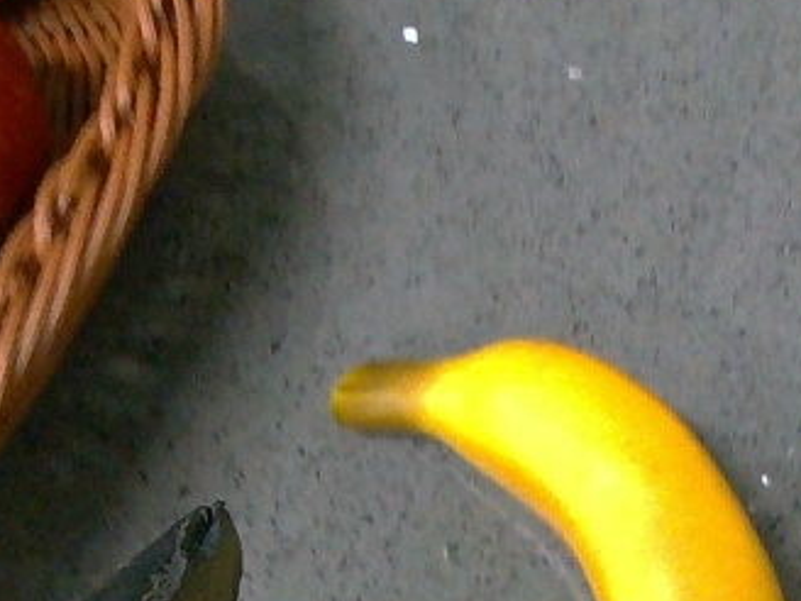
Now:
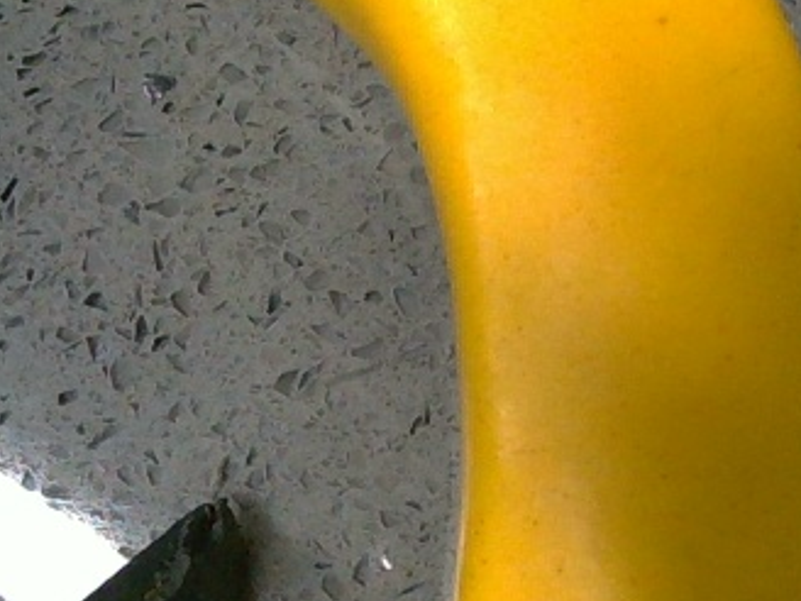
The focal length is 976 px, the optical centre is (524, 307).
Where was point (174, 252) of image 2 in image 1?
out of view
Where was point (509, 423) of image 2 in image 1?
out of view
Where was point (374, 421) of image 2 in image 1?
out of view
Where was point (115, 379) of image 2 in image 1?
out of view
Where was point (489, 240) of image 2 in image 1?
out of view
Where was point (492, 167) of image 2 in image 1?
out of view
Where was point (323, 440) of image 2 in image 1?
out of view
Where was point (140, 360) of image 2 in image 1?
out of view
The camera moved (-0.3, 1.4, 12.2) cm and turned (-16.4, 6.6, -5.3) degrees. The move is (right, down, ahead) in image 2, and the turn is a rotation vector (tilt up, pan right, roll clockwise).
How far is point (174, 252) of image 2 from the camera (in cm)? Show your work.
Same point in image 1: out of view, so can't triangulate
Depth by eye ≈ 11.3 cm
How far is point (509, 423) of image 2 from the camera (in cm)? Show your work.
Same point in image 1: out of view, so can't triangulate
Depth by eye ≈ 7.8 cm
